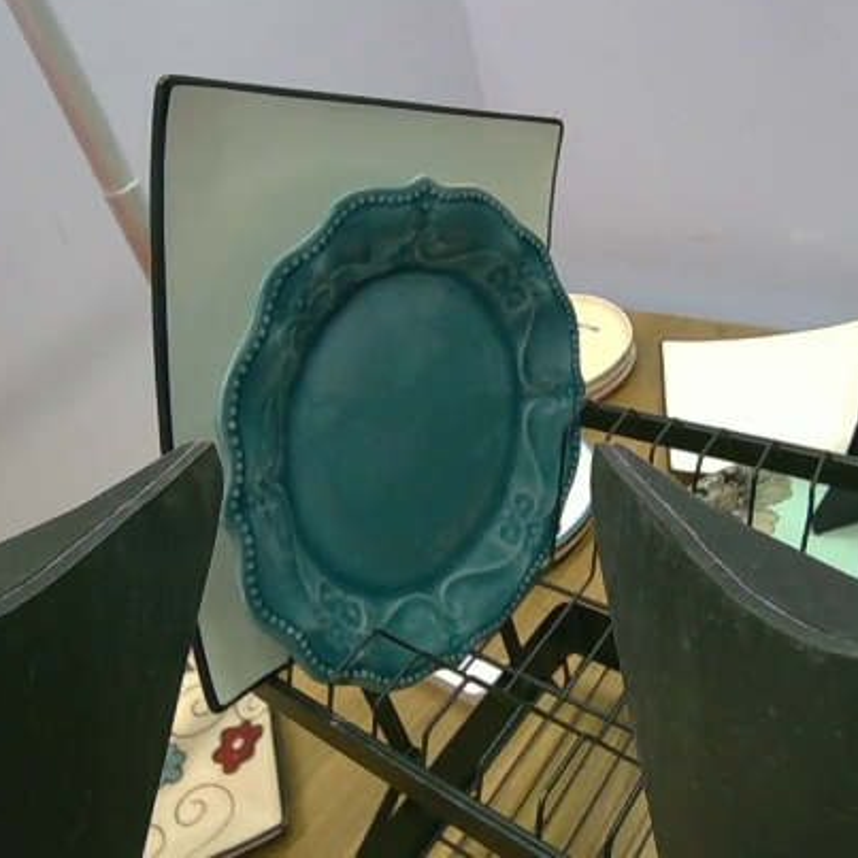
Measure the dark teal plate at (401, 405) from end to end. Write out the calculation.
Physical span ≈ 19.2 cm
Opposite edges: (369, 684), (429, 178)
Span in pixels = √((429 − 369)² + (684 − 178)²) = 510 px
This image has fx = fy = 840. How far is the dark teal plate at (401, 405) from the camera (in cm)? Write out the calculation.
Depth = focal length × physical span / span in pixels = 840 × 19.2 / 510 = 31.6 cm
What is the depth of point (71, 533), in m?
0.100
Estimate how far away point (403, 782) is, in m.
0.269
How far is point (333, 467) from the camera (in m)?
0.313
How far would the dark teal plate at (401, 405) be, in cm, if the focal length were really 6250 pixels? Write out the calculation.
Depth = focal length × physical span / span in pixels = 6250 × 19.2 / 510 = 235.3 cm
